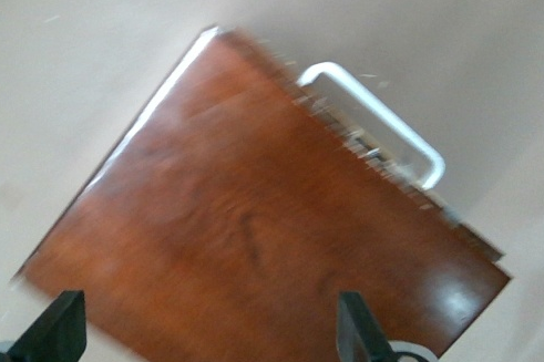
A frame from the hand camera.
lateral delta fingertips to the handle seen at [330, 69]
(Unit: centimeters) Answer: right: 12 centimeters
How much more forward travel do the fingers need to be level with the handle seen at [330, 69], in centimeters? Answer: 39 centimeters
